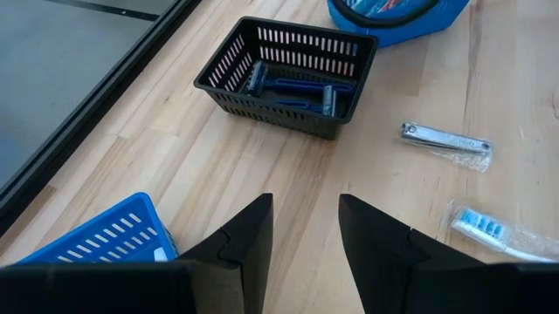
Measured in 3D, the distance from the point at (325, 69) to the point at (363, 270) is 27.8 cm.
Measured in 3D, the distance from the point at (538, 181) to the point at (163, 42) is 45.3 cm.
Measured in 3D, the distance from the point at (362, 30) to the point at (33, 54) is 246.0 cm.
